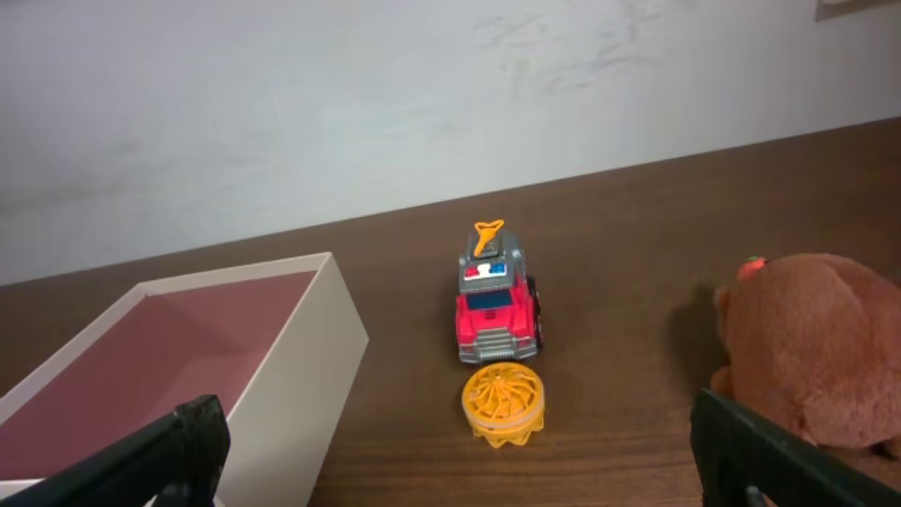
Distance from the jaw tips to the brown plush near 811,310 along the approach axis? (in mm) A rough figure will do. Tell me briefly.
Answer:
Estimated 113 mm.
Quick sanity check: is the red toy truck near 499,309 closer than 100 mm to the end effector tips? True or false?
Answer:
false
Please report the left/right offset of the brown plush near 811,310 from the gripper. (in mm) A rough figure will do. Tell me briefly.
Answer:
Probably 172 mm right.
Tell me the sideways distance I'd have to cover to line up with the ribbed yellow plastic toy near 504,389. (in mm) A rough figure will do. Tell me briefly.
Answer:
Should be 35 mm right.
Looking down the gripper's axis, how far ahead of the tips is the ribbed yellow plastic toy near 504,389? (in mm) A rough figure will do. Tell me briefly.
Answer:
Roughly 152 mm ahead of the tips.
